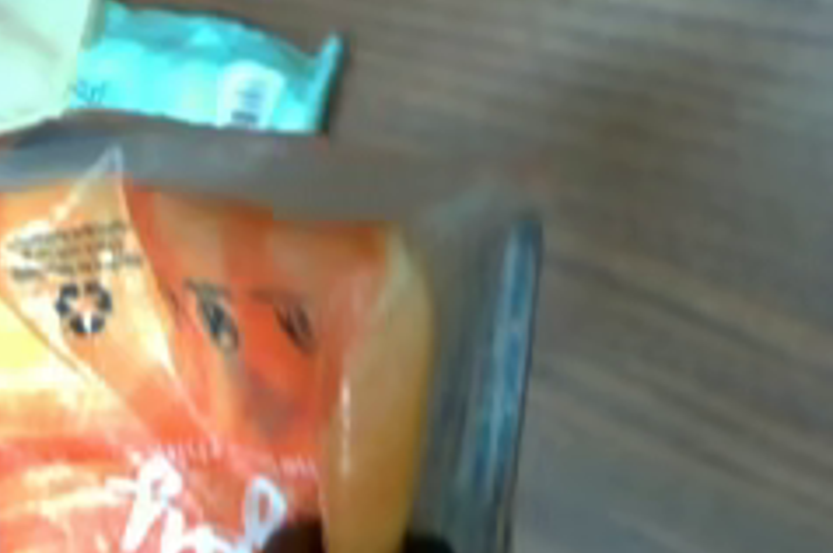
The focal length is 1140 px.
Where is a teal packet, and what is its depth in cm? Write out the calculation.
Pixel: (187, 68)
Edge pixels: (85, 52), (331, 89)
Size in the image = √((331 − 85)² + (89 − 52)²) = 249 px
Real size ≈ 7.0 cm
Depth = focal length × real size ÷ size in the image = 1140 × 7.0 ÷ 249 = 32.0 cm
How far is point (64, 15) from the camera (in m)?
0.322
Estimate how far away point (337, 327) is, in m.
0.091
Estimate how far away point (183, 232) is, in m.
0.099
